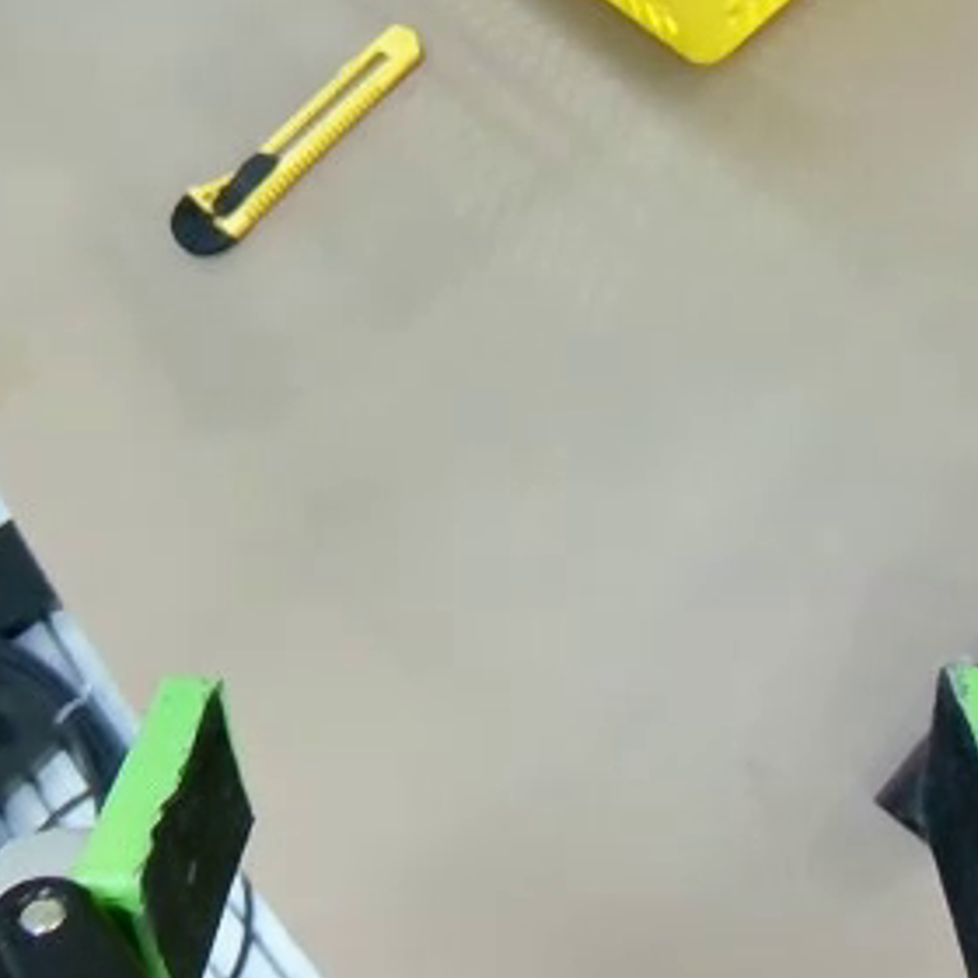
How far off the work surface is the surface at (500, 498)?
It's 0.000 meters up.
